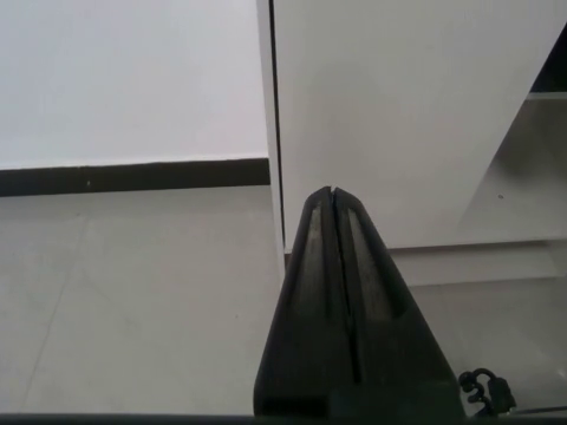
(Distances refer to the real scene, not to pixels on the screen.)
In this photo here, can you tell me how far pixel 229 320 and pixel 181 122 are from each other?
0.31 metres

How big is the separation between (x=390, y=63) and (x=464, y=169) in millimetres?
153

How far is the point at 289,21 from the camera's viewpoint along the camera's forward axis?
0.26 metres

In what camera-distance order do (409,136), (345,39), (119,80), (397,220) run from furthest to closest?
(119,80), (397,220), (409,136), (345,39)

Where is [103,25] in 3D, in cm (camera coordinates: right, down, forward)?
(-22.7, -23.6, 48.6)

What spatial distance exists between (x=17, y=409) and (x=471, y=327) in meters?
0.61

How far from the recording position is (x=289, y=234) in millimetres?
445

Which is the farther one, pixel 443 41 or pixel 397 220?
pixel 397 220

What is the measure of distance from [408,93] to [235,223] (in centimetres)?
39.1

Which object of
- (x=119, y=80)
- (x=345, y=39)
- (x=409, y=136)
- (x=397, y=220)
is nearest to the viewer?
(x=345, y=39)

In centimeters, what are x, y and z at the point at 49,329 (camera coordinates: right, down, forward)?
(-33.0, 16.5, 54.0)

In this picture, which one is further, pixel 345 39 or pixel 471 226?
pixel 471 226

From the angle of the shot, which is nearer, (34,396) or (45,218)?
(34,396)

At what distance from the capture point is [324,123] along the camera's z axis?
1.067ft

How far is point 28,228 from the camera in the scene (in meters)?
0.64

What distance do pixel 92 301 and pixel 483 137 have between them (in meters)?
0.55

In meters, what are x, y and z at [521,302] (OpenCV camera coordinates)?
(0.357, 0.136, 0.548)

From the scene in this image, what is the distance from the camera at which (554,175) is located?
1.732 feet

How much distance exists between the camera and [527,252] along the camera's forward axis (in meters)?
0.57

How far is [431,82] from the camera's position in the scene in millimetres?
301

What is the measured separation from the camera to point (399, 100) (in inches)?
12.31

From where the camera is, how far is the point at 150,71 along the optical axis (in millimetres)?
530

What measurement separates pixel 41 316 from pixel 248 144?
0.40 m
